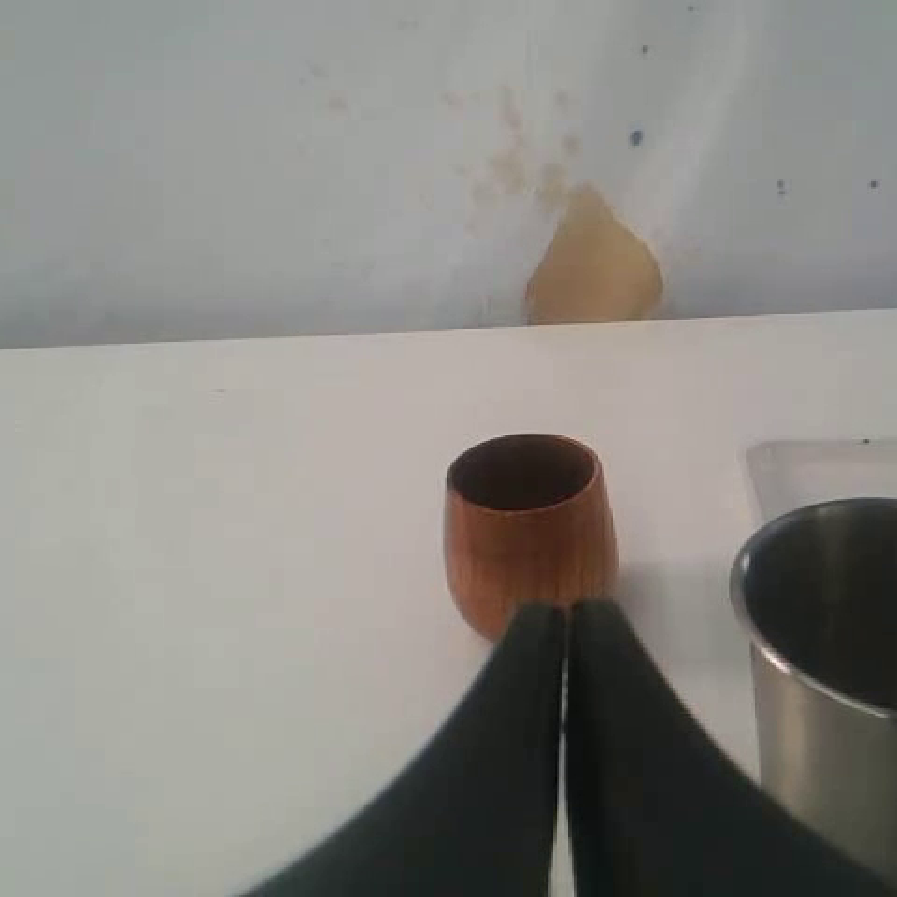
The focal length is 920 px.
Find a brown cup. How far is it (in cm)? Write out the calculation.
Pixel: (529, 529)
Endpoints: (445, 545), (612, 522)
Size in pixels = sqrt((612 - 445)^2 + (545 - 522)^2) = 169 px
Physical size: about 7.0 cm
Distance = focal length * physical size / size in pixels = 920 * 7.0 / 169 = 38.1 cm
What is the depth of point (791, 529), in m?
0.30
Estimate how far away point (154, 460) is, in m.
0.56
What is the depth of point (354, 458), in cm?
55.3
